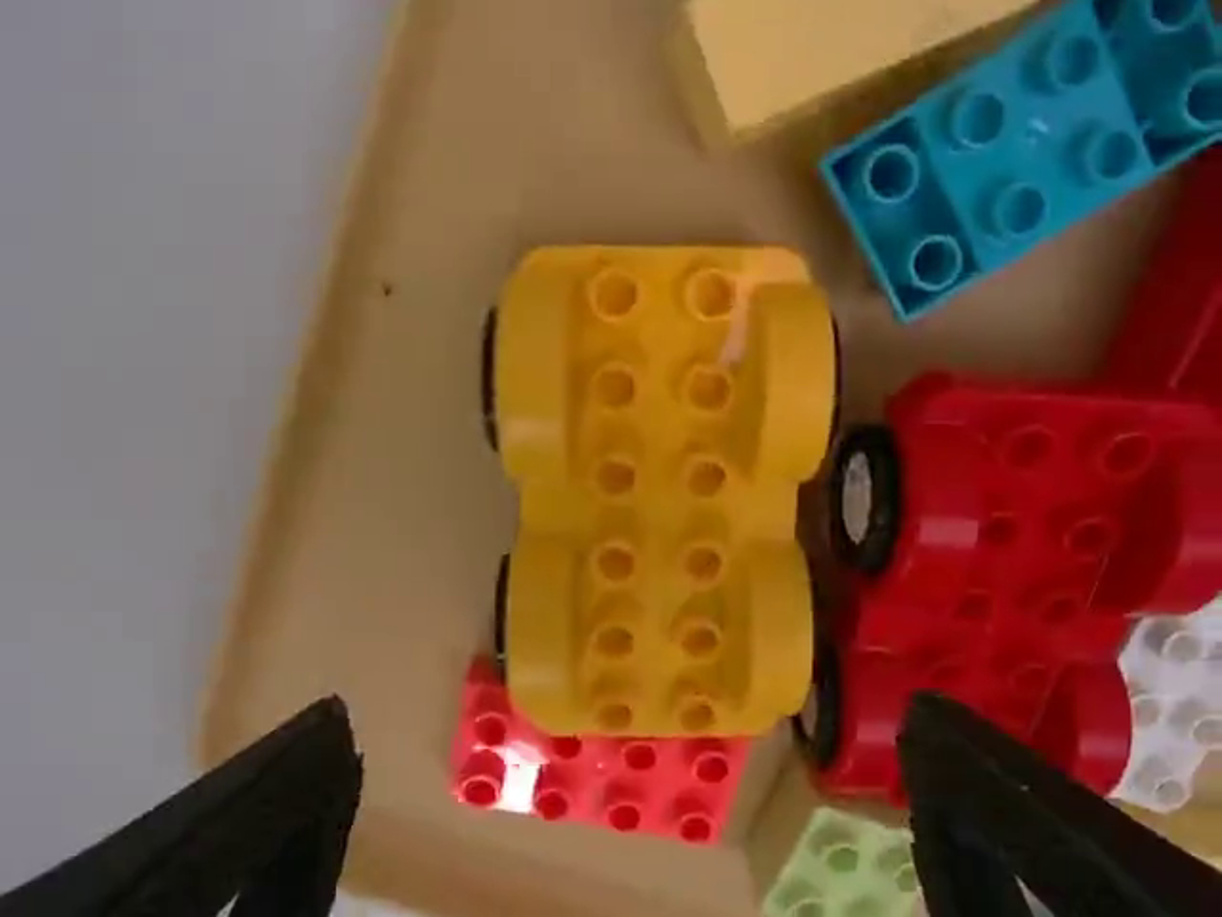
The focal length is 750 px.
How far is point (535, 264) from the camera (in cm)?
12.7
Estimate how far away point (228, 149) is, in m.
0.143
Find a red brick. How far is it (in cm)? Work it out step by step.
Pixel: (602, 774)
Edges: (459, 729), (733, 808)
Apparent size = √((733 − 459)² + (808 − 729)²) = 285 px
Actual size ≈ 6.5 cm
Distance = focal length × actual size ÷ apparent size = 750 × 6.5 ÷ 285 = 17.1 cm
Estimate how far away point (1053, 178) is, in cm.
12.6
